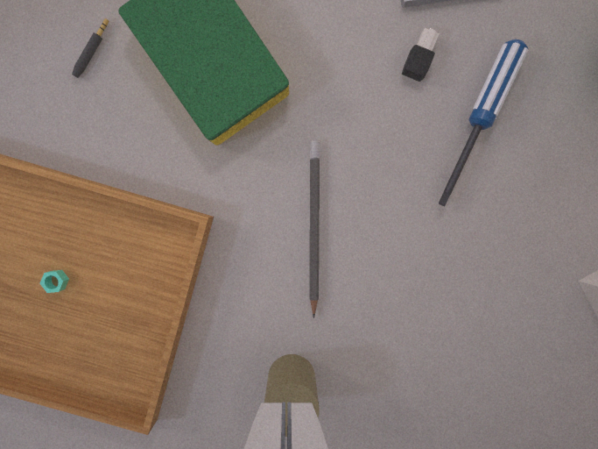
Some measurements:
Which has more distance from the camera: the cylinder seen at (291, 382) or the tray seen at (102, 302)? tray
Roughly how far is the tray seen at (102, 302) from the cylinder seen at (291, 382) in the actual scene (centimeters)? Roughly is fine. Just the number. 17
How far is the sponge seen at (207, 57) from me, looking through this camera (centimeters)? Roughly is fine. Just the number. 26
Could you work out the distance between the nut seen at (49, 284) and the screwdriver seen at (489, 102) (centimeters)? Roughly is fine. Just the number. 37
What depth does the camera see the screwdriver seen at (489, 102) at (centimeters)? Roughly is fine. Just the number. 28
